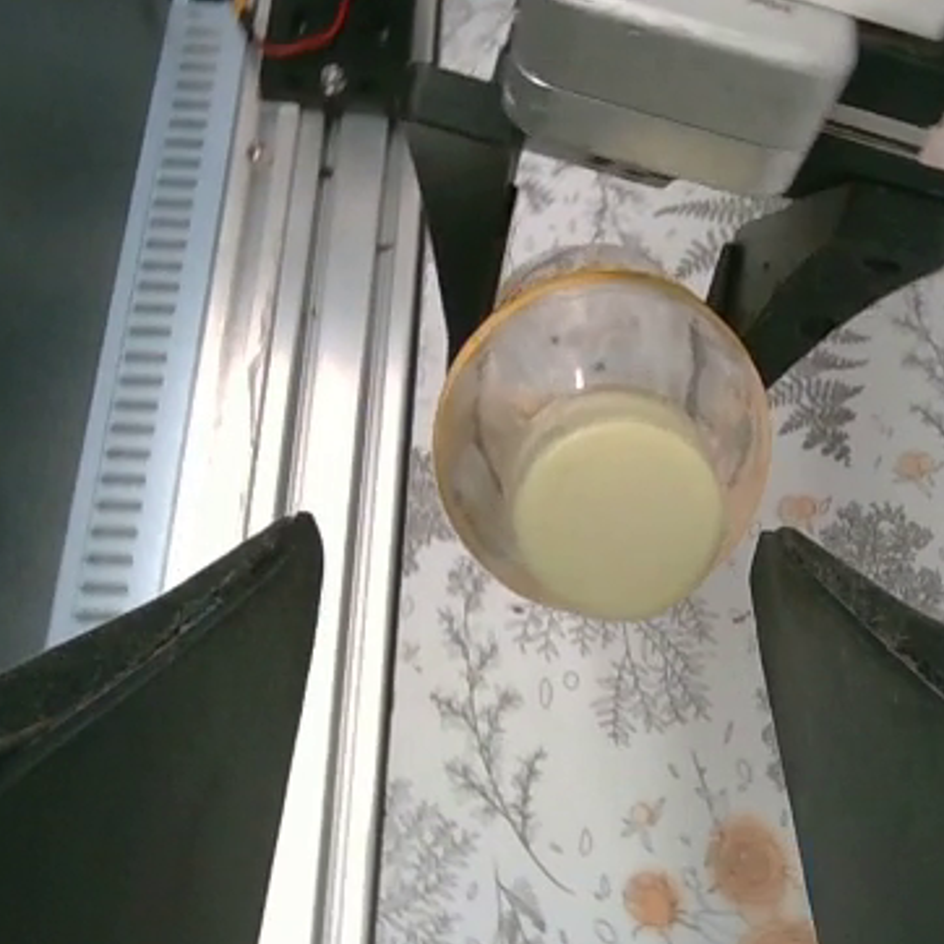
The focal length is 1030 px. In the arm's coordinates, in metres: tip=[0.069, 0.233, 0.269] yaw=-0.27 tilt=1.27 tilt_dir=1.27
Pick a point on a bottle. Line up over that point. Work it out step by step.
Bottle: pixel (491, 410)
Spot straight below the gripper: (535, 547)
Gap right in the picture: about -0.007 m
Gap up in the picture: about 0.028 m
Picture right, in the arm's axes = (cos(yaw), sin(yaw)) = (cos(-0.27), sin(-0.27)) = (0.964, -0.267)
Picture up, in the arm's axes = (-sin(yaw), cos(yaw)) = (0.267, 0.964)
Move = gap right * picture right + gap up * picture up = -0.007 * (0.964, -0.267) + 0.028 * (0.267, 0.964) = (0.001, 0.029) m
New position = tip + move = (0.069, 0.233) + (0.001, 0.029) = (0.070, 0.262) m
Distance to move = sqrt(0.001^2 + 0.029^2) = 0.029 m
Lined up to begin with (within 0.02 m)? 0.029 >= 0.02, so no
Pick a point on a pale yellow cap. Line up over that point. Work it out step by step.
Pale yellow cap: pixel (614, 509)
Spot straight below the gripper: (535, 547)
Gap right in the picture: about 0.010 m
Gap up in the picture: about 0.003 m
Picture right, in the arm's axes = (cos(yaw), sin(yaw)) = (cos(-0.27), sin(-0.27)) = (0.964, -0.267)
Picture up, in the arm's axes = (-sin(yaw), cos(yaw)) = (0.267, 0.964)
Move = gap right * picture right + gap up * picture up = 0.010 * (0.964, -0.267) + 0.003 * (0.267, 0.964) = (0.010, 0.000) m
New position = tip + move = (0.069, 0.233) + (0.010, 0.000) = (0.079, 0.233) m
Distance to move = sqrt(0.010^2 + 0.000^2) = 0.010 m
Lined up to begin with (within 0.02 m)? 0.010 < 0.02, so yes
